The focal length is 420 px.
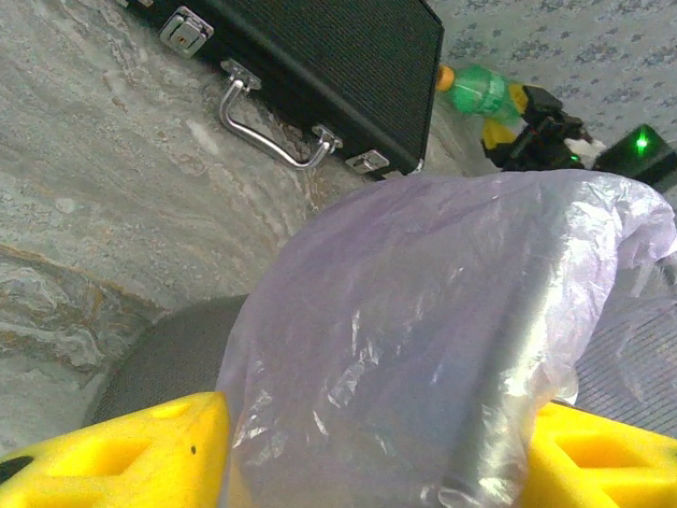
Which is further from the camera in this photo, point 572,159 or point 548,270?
point 572,159

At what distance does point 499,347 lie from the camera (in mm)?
67

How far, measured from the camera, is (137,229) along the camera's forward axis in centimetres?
29.9

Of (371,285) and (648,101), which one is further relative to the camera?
(648,101)

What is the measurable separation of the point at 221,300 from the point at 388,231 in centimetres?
25.5

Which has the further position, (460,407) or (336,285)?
(336,285)

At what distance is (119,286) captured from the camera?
0.942 ft

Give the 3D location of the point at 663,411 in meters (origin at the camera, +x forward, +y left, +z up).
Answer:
(0.231, -0.182, -0.088)

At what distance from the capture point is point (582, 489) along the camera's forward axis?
0.176ft

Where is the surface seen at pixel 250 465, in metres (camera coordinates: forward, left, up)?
(0.075, 0.016, -0.038)

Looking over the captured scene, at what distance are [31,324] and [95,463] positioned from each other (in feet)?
0.760

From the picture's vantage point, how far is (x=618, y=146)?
44.3cm

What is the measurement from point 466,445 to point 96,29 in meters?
0.351

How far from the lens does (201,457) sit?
0.254 ft

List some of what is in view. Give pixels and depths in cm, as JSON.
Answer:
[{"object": "metal handle", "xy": [256, 138], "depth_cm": 36.2}]

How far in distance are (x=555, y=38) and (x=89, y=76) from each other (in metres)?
0.549

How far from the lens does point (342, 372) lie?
7.5 centimetres

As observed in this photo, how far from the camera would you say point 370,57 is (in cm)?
39.2
